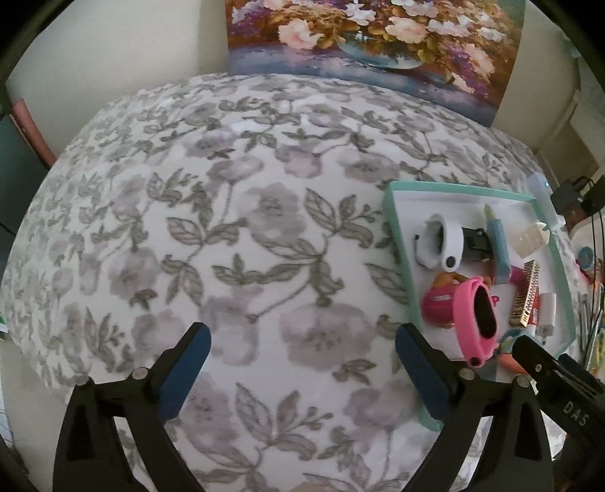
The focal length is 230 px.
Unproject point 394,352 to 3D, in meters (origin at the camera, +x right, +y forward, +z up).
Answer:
(0.078, 0.174, -0.078)

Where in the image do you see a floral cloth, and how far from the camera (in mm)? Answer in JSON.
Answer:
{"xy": [227, 227], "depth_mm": 220}

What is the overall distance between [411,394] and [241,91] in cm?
50.1

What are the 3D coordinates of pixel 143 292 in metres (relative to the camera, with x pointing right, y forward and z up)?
(-0.157, 0.192, -0.032)

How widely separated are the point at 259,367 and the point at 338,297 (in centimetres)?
8.8

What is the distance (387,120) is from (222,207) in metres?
0.276

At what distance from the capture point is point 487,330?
0.130 metres

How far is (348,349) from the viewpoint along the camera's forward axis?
0.578 ft

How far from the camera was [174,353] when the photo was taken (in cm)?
7.8

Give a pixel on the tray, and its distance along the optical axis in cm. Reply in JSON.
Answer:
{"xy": [397, 234], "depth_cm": 19.5}

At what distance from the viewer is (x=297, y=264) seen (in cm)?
20.5

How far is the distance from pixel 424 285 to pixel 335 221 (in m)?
0.106

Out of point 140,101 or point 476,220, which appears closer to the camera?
point 476,220

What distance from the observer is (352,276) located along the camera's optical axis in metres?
0.201

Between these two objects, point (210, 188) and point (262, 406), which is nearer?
point (262, 406)

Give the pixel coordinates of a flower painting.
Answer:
(378, 38)

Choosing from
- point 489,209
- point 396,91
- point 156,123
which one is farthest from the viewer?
point 396,91

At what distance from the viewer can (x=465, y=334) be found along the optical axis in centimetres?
11.8

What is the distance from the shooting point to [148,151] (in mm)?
275

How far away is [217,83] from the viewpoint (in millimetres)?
359
